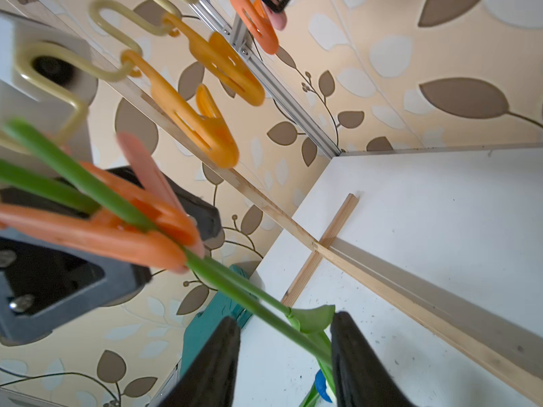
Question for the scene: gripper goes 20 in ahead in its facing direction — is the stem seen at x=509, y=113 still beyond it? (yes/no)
no
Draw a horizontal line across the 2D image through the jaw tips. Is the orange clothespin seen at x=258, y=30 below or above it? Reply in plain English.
In the 2D image, the orange clothespin seen at x=258, y=30 is above the jaw tips.
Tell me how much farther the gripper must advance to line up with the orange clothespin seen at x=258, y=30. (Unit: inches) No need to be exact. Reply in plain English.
Still 7 in.
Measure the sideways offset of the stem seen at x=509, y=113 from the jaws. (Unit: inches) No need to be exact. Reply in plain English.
About 11 in right.
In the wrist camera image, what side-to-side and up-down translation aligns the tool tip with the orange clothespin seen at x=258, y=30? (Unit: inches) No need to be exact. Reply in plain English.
Move the gripper 1 in left and 5 in up.
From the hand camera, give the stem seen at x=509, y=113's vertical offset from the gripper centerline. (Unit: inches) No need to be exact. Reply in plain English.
Around 2 in up, I think.
